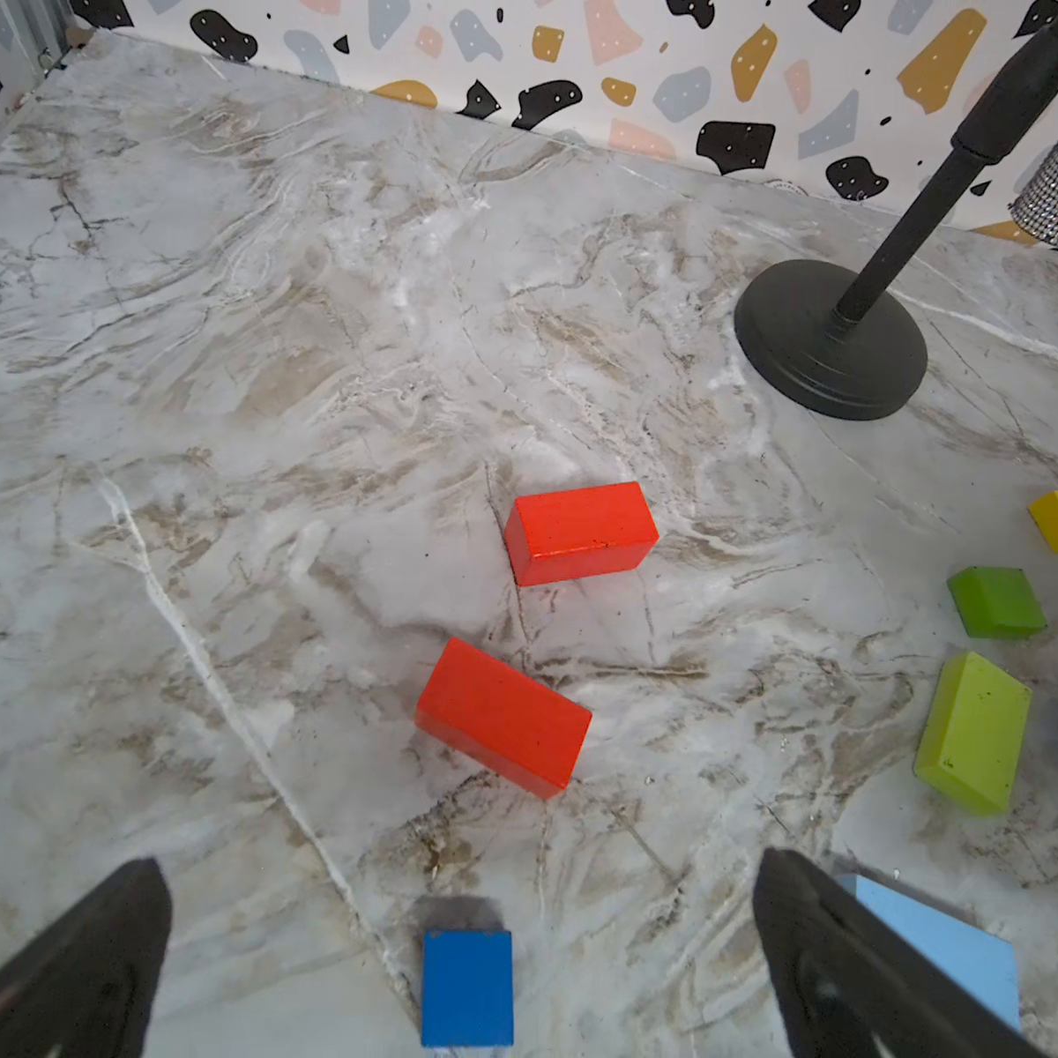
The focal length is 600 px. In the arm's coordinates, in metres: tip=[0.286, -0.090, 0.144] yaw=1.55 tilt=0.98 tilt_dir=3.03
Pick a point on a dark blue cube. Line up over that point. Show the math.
Dark blue cube: at (468, 988)
Where the gripper would land: (409, 910)
Offset right in the image ≈ 0.019 m
Offset up in the image ≈ -0.022 m
Image right, in the arm's axes = (cos(yaw), sin(yaw)) = (cos(1.55), sin(1.55)) = (0.021, 1.000)
Image up, in the arm's axes = (-sin(yaw), cos(yaw)) = (-1.000, 0.021)
Move = offset right × image right + offset up × image up = 0.019 × (0.021, 1.000) + (-0.022) × (-1.000, 0.021) = (0.022, 0.019) m
Target = tip + move = (0.286, -0.090) + (0.022, 0.019) = (0.308, -0.071) m
Distance to move = √(0.022² + 0.019²) = 0.029 m
Already lined up (within 0.02 m)? 0.029 ≥ 0.02, so no
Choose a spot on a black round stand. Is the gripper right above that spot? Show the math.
Black round stand: at (830, 345)
Where the gripper would land: (409, 910)
Offset right in the image ≈ 0.233 m
Offset up in the image ≈ 0.266 m
Image right, in the arm's axes = (cos(yaw), sin(yaw)) = (cos(1.55), sin(1.55)) = (0.021, 1.000)
Image up, in the arm's axes = (-sin(yaw), cos(yaw)) = (-1.000, 0.021)
Move = offset right × image right + offset up × image up = 0.233 × (0.021, 1.000) + 0.266 × (-1.000, 0.021) = (-0.261, 0.239) m
Target = tip + move = (0.286, -0.090) + (-0.261, 0.239) = (0.025, 0.149) m
Distance to move = √((-0.261)² + 0.239²) = 0.354 m
Lined up (within 0.02 m)? 0.354 ≥ 0.02, so no
